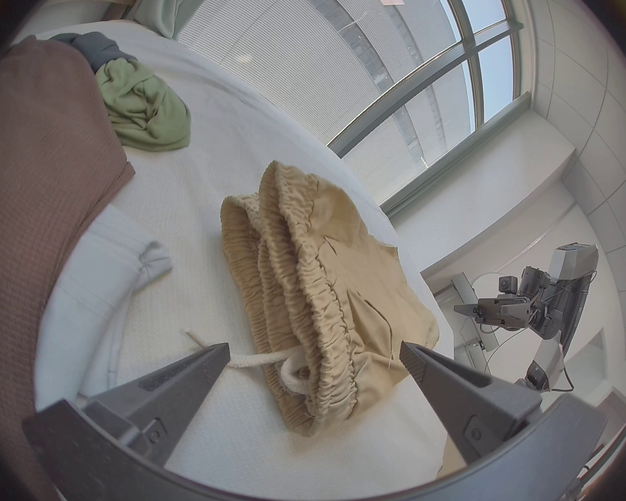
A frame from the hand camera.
- the point at (459, 134) observed depth: 146.7 cm
- depth to the point at (280, 380): 8.8 cm
- the point at (417, 151) or the point at (318, 354) nearer camera: the point at (318, 354)
- depth to the point at (291, 238): 9.1 cm
- the point at (342, 359) camera distance: 8.1 cm
- the point at (350, 335) distance to camera: 9.2 cm
